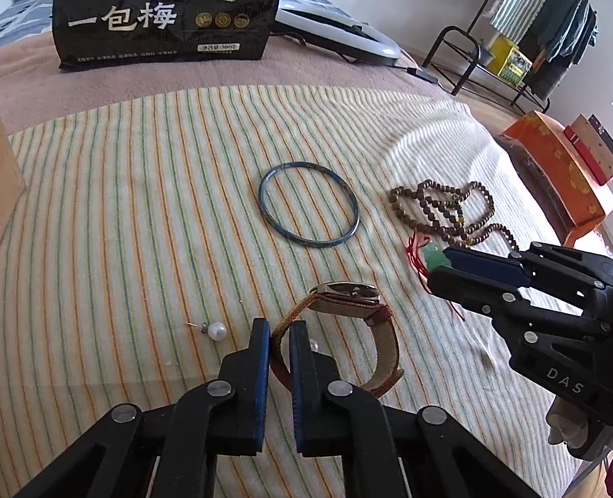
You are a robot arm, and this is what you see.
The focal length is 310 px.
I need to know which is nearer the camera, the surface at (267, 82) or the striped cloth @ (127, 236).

the striped cloth @ (127, 236)

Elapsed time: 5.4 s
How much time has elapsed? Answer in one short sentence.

The elapsed time is 5.4 s.

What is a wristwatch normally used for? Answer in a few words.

Telling the time

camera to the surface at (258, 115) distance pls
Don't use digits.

two hundred thirty-two millimetres

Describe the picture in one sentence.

Black robot grippers reach over a striped cloth holding a watch with a brown strap, a dark bangle, a beaded string and a small pearl earring.

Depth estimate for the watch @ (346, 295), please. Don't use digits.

one hundred thirty-six millimetres

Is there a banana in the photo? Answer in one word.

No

